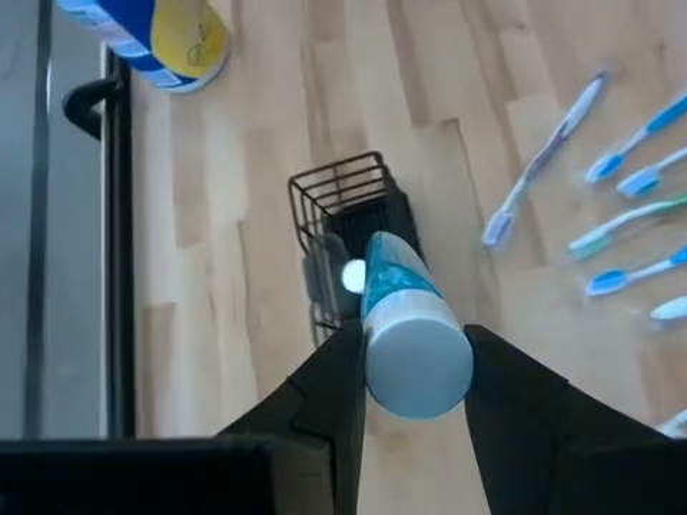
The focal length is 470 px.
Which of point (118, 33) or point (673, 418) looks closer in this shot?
point (673, 418)

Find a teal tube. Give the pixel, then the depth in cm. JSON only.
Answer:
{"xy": [402, 322], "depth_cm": 8.9}

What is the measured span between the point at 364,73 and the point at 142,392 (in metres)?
0.35

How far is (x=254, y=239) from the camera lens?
1.365ft

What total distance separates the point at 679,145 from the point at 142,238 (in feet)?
1.51

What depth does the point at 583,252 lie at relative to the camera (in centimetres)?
32.6

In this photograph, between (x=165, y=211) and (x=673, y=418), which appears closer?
(x=673, y=418)

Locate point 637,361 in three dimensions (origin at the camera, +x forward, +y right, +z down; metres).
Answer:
(0.301, 0.200, 0.071)

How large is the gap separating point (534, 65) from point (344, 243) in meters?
0.21

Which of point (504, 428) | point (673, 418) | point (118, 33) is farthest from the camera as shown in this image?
point (118, 33)

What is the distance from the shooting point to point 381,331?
89 mm

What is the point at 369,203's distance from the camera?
0.38 meters

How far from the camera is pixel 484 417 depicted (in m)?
0.08

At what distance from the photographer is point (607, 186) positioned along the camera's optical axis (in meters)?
0.33

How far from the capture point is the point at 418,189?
376 millimetres

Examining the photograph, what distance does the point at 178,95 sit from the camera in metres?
0.48

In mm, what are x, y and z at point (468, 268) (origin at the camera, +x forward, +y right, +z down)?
(351, 96, 8)

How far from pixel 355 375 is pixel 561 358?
285mm
